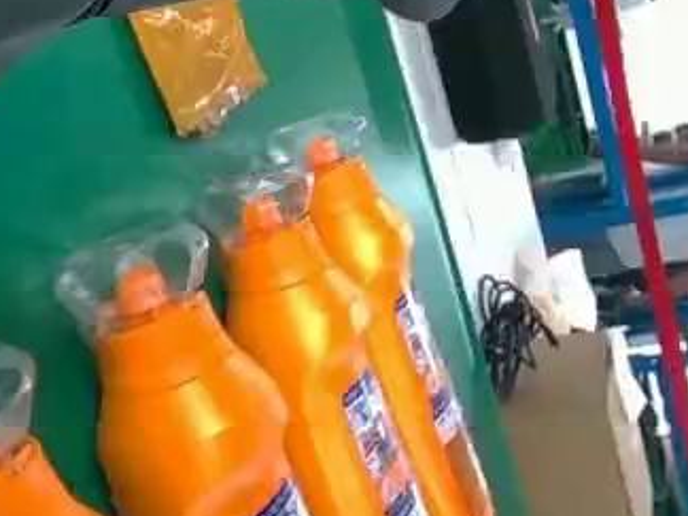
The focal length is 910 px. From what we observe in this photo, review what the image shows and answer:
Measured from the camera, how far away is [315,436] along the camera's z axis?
459 millimetres

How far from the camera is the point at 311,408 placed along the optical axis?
1.497 feet

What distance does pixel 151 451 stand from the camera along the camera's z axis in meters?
0.34

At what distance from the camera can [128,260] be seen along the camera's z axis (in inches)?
13.85

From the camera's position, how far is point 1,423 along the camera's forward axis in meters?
0.25

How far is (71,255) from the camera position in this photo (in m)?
0.38

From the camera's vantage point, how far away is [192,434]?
344mm
